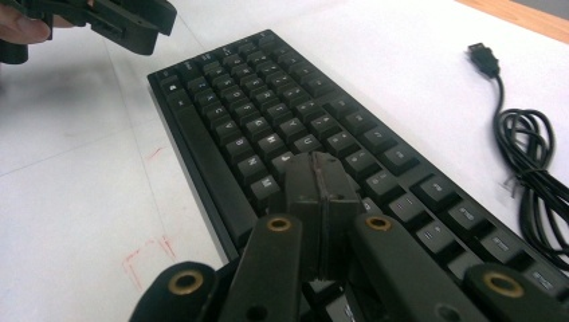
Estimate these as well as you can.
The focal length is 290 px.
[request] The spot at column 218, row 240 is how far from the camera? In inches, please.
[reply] 6.7 inches
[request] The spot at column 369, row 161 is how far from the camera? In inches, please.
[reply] 6.7 inches
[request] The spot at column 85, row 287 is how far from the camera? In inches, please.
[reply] 6.2 inches
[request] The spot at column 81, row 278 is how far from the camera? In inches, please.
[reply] 6.3 inches
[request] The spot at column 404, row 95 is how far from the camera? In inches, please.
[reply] 9.5 inches
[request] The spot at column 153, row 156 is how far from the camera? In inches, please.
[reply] 8.5 inches
